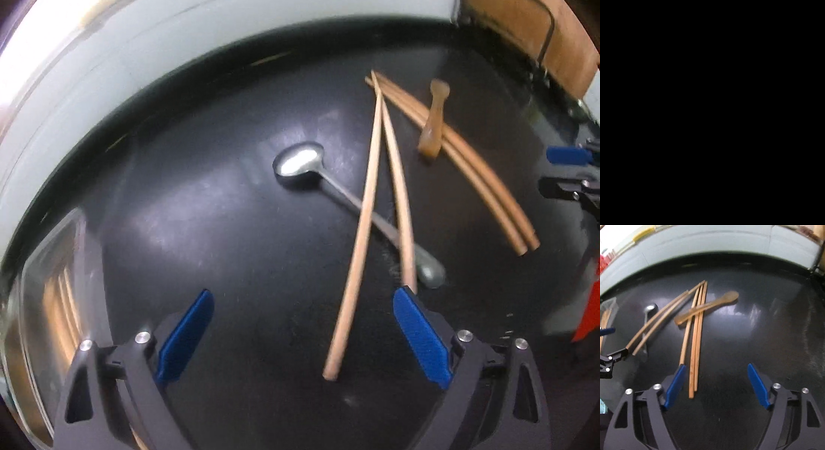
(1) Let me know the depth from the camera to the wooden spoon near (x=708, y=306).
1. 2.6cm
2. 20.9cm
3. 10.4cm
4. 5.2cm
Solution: 2. 20.9cm
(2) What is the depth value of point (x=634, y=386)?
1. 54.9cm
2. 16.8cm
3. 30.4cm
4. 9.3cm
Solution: 2. 16.8cm
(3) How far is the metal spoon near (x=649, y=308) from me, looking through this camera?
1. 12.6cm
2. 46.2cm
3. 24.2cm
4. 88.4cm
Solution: 3. 24.2cm
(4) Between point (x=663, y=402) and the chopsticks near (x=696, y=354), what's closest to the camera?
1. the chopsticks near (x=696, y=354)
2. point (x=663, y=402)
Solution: 2. point (x=663, y=402)
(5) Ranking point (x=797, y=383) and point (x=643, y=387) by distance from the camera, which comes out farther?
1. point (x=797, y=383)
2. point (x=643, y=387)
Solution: 2. point (x=643, y=387)
